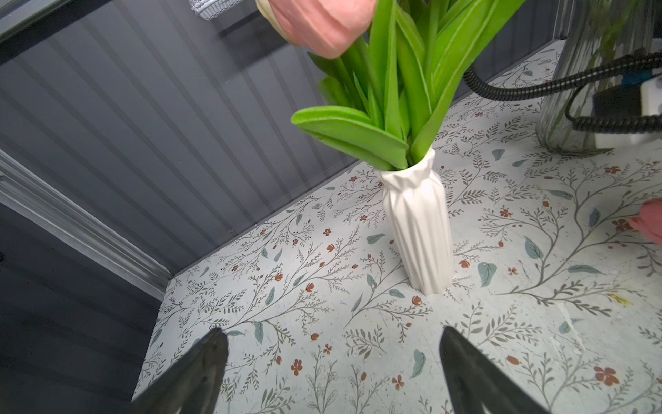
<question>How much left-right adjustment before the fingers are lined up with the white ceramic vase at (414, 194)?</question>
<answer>7.3 cm right</answer>
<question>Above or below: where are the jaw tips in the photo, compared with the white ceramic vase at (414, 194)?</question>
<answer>below</answer>
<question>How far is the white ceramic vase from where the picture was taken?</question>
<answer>20.1 cm</answer>
